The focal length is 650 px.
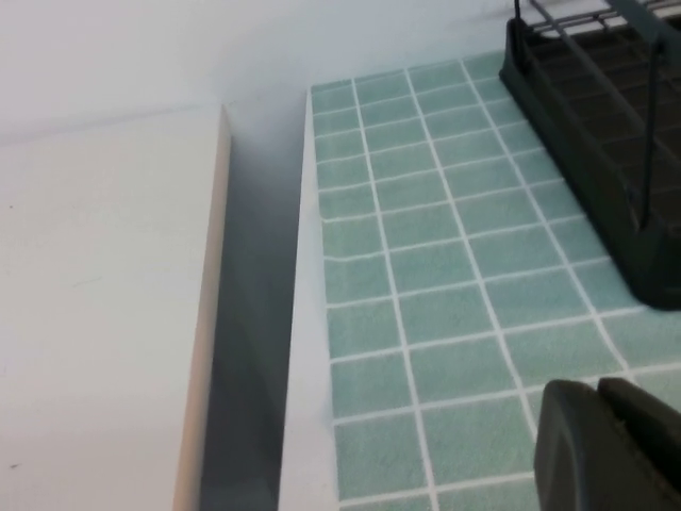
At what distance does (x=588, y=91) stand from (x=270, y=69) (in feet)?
0.883

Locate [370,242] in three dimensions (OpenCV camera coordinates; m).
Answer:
(0.017, -0.012, 0.395)

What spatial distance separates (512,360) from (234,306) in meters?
0.453

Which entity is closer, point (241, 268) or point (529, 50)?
point (529, 50)

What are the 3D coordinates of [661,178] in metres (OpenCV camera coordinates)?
(0.164, -0.043, 0.337)

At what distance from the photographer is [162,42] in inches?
21.77

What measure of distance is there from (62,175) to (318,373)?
1.109 ft

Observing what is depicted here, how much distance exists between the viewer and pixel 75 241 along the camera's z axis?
464 mm

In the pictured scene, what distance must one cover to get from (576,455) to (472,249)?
0.953 ft

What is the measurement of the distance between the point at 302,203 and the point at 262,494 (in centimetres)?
59.4

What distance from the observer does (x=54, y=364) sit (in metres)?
0.370

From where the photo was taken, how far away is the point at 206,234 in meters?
0.446

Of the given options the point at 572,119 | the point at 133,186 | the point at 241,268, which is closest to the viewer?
the point at 572,119

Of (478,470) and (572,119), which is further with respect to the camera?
(572,119)

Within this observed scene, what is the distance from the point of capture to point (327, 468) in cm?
28.0

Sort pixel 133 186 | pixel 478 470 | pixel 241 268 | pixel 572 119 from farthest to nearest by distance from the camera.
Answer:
1. pixel 241 268
2. pixel 133 186
3. pixel 572 119
4. pixel 478 470

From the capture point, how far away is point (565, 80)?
454 millimetres

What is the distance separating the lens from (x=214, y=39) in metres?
0.553

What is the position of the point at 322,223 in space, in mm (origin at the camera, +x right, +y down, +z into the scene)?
(-13, -25, 418)

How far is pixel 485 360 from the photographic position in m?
0.311

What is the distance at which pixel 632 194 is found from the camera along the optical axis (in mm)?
328

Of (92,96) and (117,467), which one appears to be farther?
(92,96)

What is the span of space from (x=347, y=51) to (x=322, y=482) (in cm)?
39.9
